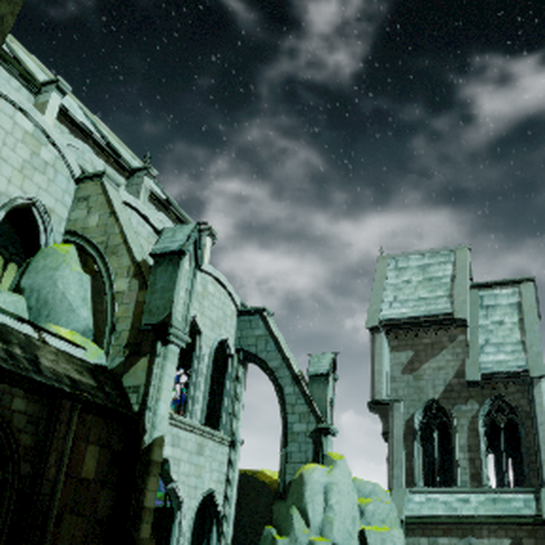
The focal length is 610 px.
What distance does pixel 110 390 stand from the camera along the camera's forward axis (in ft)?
52.9

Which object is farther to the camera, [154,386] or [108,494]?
[154,386]

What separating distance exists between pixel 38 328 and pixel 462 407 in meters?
21.0

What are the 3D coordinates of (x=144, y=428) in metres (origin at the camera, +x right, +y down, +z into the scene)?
(-3.11, 3.89, 15.60)

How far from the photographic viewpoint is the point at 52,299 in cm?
1801

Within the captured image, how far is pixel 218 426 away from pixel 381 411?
8.40 meters

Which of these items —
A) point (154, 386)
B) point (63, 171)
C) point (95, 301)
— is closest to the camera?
point (154, 386)

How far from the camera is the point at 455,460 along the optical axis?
28081 mm

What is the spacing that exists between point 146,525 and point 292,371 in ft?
44.3

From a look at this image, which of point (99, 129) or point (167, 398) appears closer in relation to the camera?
point (167, 398)

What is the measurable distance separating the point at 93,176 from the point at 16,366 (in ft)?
30.5

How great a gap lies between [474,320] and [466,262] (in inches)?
145

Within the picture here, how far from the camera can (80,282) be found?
60.6 feet

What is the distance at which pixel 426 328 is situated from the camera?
31.6 m

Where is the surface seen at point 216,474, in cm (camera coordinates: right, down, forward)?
(-227, 863, 2642)

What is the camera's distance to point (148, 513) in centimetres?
1504

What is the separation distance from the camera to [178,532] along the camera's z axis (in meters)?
23.7

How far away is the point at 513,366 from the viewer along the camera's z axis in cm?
2854

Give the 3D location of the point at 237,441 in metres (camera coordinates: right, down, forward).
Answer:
(-1.46, 7.61, 27.65)

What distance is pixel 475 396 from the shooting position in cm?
2895

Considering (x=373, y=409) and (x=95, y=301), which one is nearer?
(x=95, y=301)

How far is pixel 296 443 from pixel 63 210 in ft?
44.1

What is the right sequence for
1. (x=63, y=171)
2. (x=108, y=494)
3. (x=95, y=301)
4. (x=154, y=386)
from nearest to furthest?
(x=108, y=494)
(x=154, y=386)
(x=95, y=301)
(x=63, y=171)
